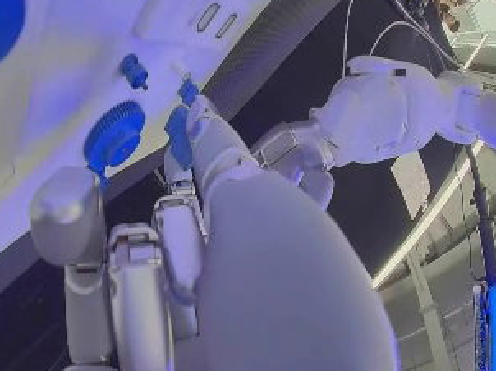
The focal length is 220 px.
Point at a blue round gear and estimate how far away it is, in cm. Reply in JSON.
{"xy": [112, 138], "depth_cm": 16.2}
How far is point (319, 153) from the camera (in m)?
0.24
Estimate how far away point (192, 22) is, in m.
0.14
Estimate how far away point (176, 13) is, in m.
0.12
